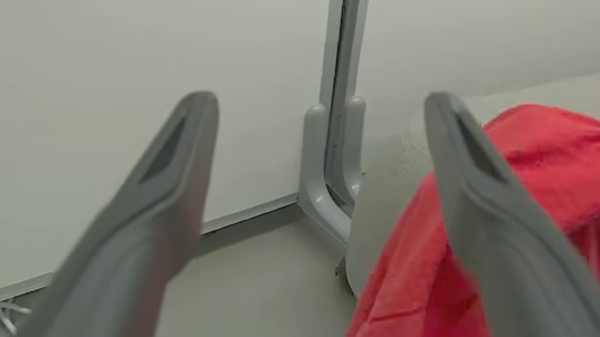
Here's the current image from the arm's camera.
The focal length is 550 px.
Question: Need the camera-distance difference: the spot at pixel (x=479, y=21) minus the spot at pixel (x=20, y=82).
Answer: Seen from the camera, the spot at pixel (x=479, y=21) lies further off than the spot at pixel (x=20, y=82) by about 36 centimetres.

